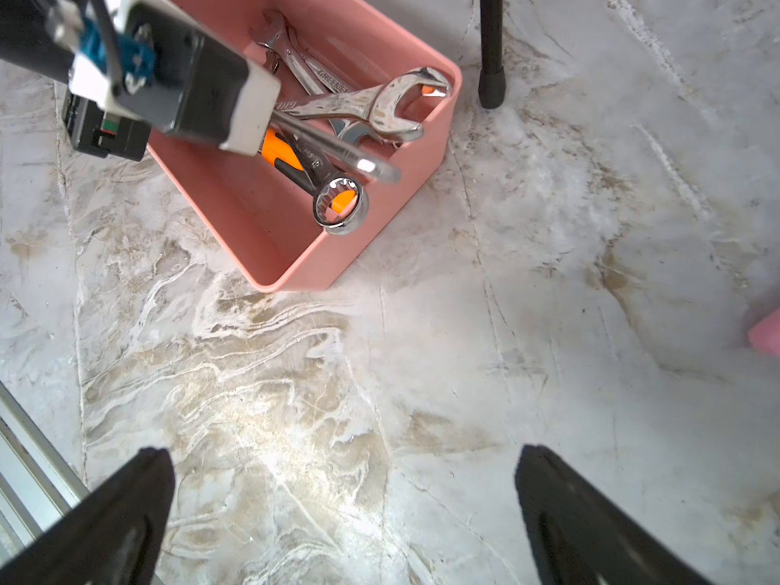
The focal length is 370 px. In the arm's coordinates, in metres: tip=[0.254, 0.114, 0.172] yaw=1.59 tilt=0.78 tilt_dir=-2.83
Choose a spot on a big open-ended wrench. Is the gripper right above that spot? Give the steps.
Big open-ended wrench: at (391, 107)
Going straight down, the gripper lands at: (414, 406)
Offset right in the picture: about 0.004 m
Offset up in the picture: about 0.149 m
Picture right, in the arm's axes = (cos(yaw), sin(yaw)) = (cos(1.59), sin(1.59)) = (-0.019, 1.000)
Picture up, in the arm's axes = (-sin(yaw), cos(yaw)) = (-1.000, -0.019)
Move = offset right * picture right + offset up * picture up = 0.004 * (-0.019, 1.000) + 0.149 * (-1.000, -0.019) = (-0.149, 0.001) m
Target = tip + move = (0.254, 0.114) + (-0.149, 0.001) = (0.105, 0.115) m
Length of the move = sqrt((-0.149)^2 + 0.001^2) = 0.149 m
Lined up (within 0.02 m)? 0.149 >= 0.02, so no
